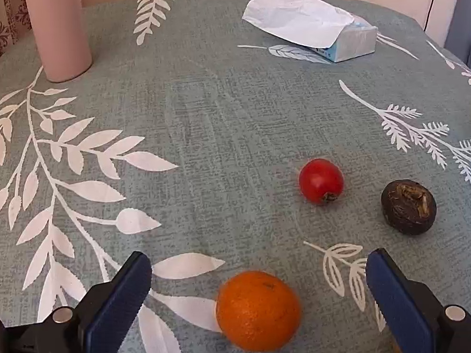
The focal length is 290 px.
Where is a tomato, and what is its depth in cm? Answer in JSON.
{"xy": [321, 181], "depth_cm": 17.6}
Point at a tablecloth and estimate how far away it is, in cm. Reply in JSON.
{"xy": [189, 125], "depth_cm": 23.2}
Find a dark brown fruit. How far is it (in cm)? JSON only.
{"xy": [409, 206], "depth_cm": 16.7}
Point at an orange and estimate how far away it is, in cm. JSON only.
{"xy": [257, 311], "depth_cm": 11.1}
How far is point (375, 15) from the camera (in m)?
0.46
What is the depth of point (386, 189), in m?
0.18
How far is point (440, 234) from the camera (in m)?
0.18
